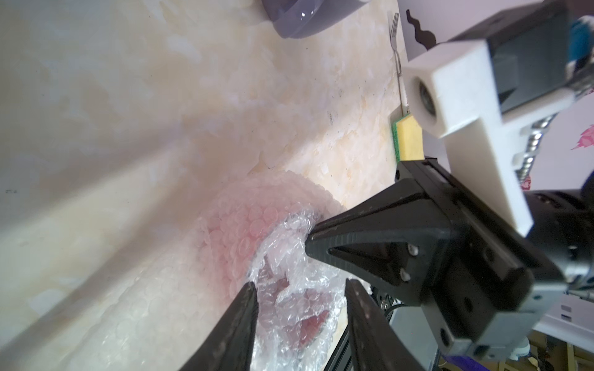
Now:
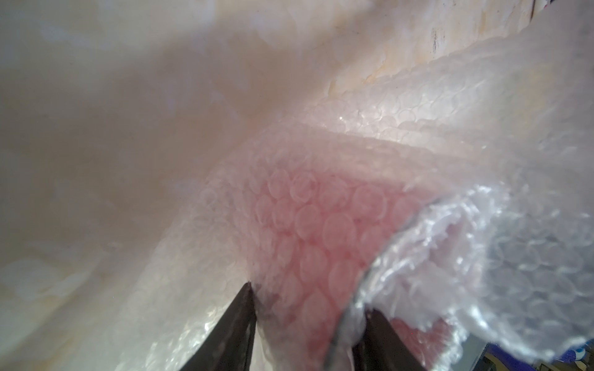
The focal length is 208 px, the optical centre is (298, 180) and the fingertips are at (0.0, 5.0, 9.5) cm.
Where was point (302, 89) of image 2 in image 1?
[240, 159]
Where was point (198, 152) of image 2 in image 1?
[171, 207]
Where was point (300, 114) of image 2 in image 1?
[240, 178]
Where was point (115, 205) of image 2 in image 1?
[114, 246]
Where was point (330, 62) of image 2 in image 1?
[258, 141]
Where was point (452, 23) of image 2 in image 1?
[341, 106]
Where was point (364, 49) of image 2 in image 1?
[280, 130]
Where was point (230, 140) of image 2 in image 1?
[193, 197]
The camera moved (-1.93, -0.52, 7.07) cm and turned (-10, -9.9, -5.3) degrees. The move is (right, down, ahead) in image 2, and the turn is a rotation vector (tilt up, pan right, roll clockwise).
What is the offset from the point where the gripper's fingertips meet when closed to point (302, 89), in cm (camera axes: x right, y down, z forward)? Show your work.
Same point in image 1: (240, 159)
Lens distortion: small, but non-square pixels can throw off triangulation
Depth: about 12.5 cm
Right of the camera: about 0.2 cm
Down from the camera: about -5.1 cm
From the fingertips = (right, down, depth) - fingertips = (0.2, -5.1, 12.5) - (0.0, 5.0, 9.5) = (0.2, -10.1, 3.0) cm
Would closing now pinch that exact spot? no
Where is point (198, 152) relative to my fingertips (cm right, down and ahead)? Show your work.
Same point in image 1: (171, 207)
Lens distortion: small
Corrected for the turn = (171, 207) rotated by (10, 9.9, 5.3) degrees = (216, 161)
Parallax in x = 216 - 198 = 18 px
Pixels from centre = 216 - 298 = -82 px
Depth = (focal length * move right - pixels from centre * move ahead) / parallax = (208 * (-1.93) - (-82) * 7.07) / 18 = (-401.44 - (-579.74)) / 18 = 178.3 / 18 = 9.9 cm
Right of the camera = (x - centre x) * depth / focal length = (198 - 298) * 9.9 / 208 = -4.8 cm
Down from the camera = (y - centre y) * depth / focal length = (152 - 180) * 9.9 / 208 = -1.3 cm
From the fingertips = (right, down, depth) - fingertips = (-4.8, -1.3, 9.9) - (0.0, 5.0, 9.5) = (-4.8, -6.3, 0.4) cm
Would closing now pinch that exact spot? no
